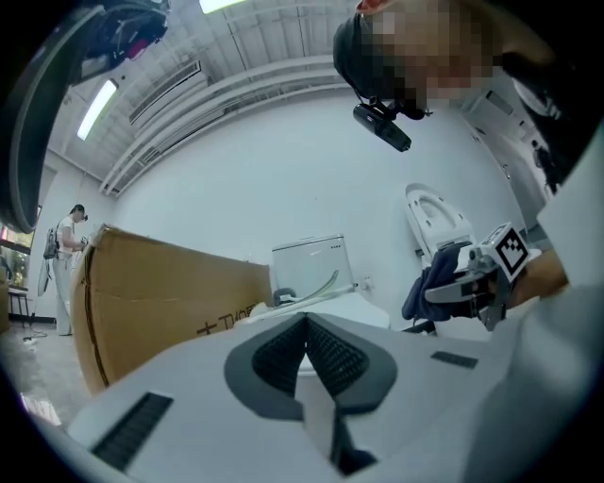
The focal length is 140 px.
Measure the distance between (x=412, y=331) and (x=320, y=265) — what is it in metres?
0.746

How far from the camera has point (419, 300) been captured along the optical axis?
197 mm

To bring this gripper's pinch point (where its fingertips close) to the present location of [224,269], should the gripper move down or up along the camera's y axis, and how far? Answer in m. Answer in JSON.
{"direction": "down", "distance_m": 0.037}

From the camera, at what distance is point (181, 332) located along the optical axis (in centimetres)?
22.5

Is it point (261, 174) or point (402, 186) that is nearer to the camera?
point (402, 186)

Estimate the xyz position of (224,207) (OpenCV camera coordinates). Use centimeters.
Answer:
(-62.1, -28.1, 103.7)

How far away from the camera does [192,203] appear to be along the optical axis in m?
1.106

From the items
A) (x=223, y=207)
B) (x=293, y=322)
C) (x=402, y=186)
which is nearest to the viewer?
(x=293, y=322)

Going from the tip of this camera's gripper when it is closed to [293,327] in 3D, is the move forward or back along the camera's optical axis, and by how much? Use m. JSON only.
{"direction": "back", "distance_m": 0.018}

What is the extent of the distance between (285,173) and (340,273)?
0.843m

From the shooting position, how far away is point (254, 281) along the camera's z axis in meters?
0.634

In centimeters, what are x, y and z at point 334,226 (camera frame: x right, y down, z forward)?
(20.5, -9.8, 88.8)

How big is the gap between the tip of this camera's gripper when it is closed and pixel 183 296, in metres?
0.327

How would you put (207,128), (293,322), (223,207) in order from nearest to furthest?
(293,322), (223,207), (207,128)

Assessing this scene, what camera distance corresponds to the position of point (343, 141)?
104.3 centimetres

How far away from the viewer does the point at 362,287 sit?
2.570 ft

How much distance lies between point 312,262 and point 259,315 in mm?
319

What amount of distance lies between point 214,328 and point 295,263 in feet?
1.354

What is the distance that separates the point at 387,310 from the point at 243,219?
44.47 inches

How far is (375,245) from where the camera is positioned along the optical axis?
830 mm

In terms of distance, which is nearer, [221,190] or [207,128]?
[221,190]

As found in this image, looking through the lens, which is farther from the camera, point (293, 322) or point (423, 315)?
point (423, 315)

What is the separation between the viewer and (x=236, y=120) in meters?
1.341

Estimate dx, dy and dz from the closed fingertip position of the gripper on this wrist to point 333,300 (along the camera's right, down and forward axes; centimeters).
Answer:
(10.8, 16.2, 39.0)

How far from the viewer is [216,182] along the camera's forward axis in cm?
111.5

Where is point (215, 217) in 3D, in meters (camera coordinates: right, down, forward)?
(-0.689, -0.199, 1.028)

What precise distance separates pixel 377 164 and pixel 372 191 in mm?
271
